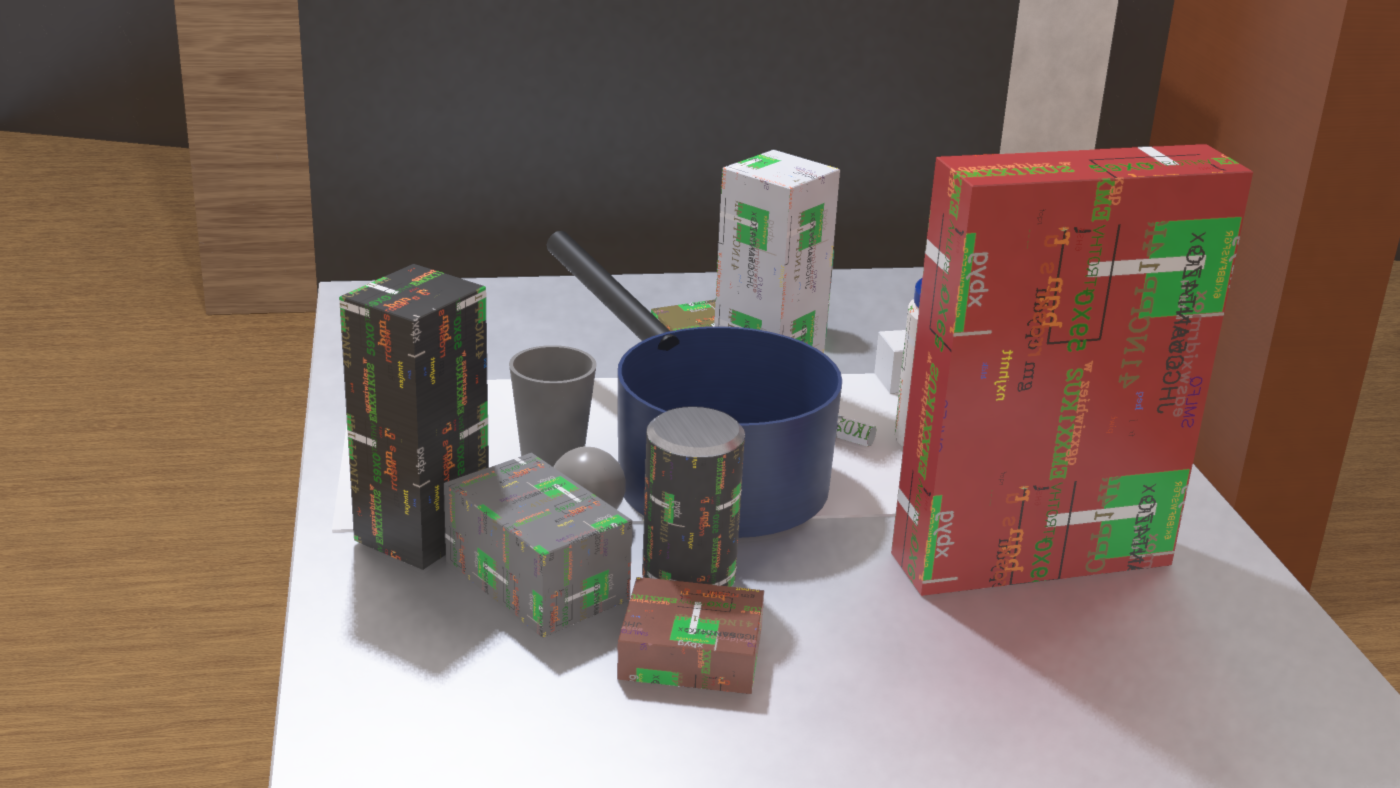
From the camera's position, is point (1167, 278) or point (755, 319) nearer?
point (1167, 278)

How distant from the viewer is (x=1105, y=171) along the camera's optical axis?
3.395ft

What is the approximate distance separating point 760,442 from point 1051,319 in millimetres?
226

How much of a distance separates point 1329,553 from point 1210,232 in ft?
6.11

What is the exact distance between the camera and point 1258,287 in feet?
7.60

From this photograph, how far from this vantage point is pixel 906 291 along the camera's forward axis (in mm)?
1629

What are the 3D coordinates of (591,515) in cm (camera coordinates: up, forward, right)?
(-8.2, 108.7, -7.3)

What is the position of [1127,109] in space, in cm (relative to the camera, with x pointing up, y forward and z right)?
(69.1, 392.6, 103.9)

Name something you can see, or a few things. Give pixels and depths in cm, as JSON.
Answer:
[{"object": "cup", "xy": [552, 403], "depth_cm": 120.6}]

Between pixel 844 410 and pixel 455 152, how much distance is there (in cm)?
54.2

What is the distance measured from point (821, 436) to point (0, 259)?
9.685 feet

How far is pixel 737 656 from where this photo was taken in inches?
39.89

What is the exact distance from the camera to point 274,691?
2273mm

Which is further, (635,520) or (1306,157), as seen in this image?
(1306,157)

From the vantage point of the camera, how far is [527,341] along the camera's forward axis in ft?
4.87

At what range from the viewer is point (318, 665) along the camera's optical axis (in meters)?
1.03

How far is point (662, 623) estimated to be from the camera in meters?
1.04

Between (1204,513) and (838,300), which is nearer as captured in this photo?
(1204,513)
